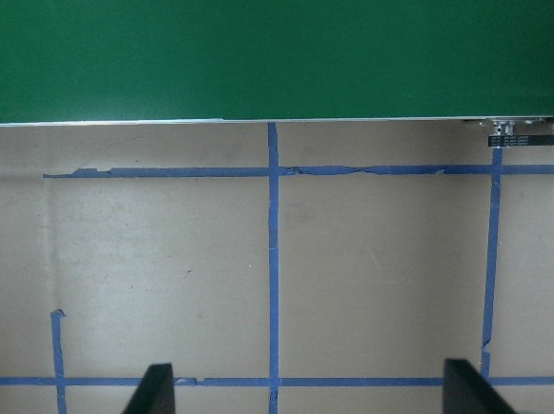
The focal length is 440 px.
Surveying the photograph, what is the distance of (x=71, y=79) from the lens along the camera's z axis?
1.305ft

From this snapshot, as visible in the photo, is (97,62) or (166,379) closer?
(166,379)

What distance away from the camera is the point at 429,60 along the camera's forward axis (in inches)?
15.44

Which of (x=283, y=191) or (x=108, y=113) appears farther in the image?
(x=283, y=191)

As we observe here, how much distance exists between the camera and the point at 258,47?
39.2cm

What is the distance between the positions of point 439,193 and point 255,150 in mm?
206

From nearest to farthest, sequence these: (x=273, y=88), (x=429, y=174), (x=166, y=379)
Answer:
(x=166, y=379)
(x=273, y=88)
(x=429, y=174)

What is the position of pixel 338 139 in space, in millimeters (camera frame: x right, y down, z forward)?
(66, -73, 477)

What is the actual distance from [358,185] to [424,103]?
119 millimetres

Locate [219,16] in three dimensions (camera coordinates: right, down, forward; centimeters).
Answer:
(-5.1, -16.9, 39.0)

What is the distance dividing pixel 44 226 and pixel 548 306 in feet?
1.88

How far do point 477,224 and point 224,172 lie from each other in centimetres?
28.3

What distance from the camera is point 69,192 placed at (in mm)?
486

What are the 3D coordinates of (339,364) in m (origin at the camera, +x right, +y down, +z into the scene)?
(0.072, 0.181, 0.507)

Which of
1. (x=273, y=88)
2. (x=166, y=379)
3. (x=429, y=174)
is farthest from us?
(x=429, y=174)

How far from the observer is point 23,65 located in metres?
0.40

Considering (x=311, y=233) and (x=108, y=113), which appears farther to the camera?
(x=311, y=233)

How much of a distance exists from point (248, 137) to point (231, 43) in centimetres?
11.1

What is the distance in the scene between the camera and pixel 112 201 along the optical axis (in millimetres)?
487

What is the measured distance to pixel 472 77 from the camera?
1.289 feet

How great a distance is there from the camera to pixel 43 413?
20.38 inches

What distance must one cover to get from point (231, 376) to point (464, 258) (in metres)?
0.30

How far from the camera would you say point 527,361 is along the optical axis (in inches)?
19.87
